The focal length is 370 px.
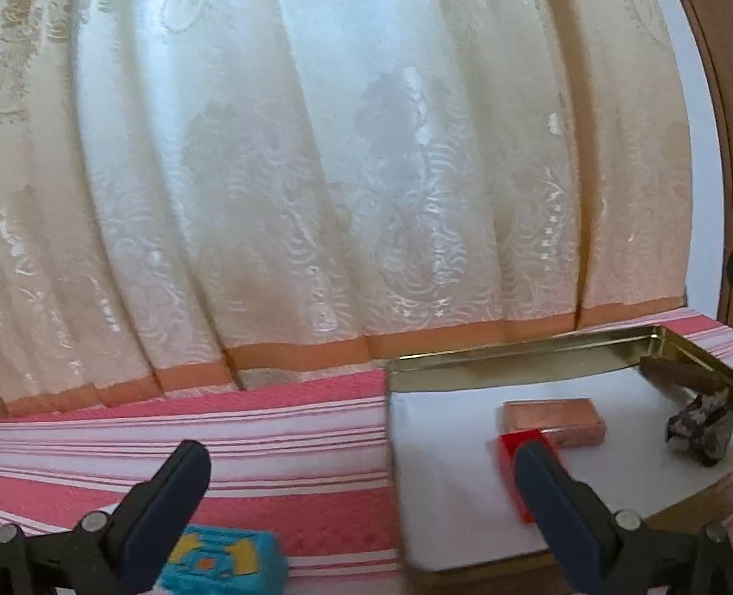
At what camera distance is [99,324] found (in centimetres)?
32.5

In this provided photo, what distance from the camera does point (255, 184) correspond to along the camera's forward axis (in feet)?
1.038

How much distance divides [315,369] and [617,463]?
11.88 inches

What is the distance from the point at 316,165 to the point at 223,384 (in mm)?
248

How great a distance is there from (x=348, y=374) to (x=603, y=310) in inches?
13.37

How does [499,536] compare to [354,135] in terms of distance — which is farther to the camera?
[354,135]

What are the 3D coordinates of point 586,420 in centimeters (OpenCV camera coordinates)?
(15.8, 8.3, 21.5)

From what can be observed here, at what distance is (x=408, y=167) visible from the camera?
331 mm

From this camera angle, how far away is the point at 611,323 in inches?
16.39

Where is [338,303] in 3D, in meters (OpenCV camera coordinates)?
(-0.028, 0.006, 0.360)

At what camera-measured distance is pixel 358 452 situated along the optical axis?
25.9cm

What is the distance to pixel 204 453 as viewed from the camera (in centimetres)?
9.5

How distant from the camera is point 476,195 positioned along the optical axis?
1.113 ft

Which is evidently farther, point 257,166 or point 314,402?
point 314,402

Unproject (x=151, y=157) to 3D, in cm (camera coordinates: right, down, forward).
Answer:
(-21.7, -15.0, 31.0)

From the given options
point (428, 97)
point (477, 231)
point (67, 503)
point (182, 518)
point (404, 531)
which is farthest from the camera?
point (477, 231)

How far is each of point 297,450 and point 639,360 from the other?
33.8 cm

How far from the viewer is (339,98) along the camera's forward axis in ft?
1.033

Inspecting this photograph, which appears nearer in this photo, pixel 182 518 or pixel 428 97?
pixel 182 518

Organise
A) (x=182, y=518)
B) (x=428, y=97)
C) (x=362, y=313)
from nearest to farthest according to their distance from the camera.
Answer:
(x=182, y=518) < (x=428, y=97) < (x=362, y=313)

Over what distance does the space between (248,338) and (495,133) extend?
1.145 feet

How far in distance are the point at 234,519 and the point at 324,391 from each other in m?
0.171

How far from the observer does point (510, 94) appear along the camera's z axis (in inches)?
12.84
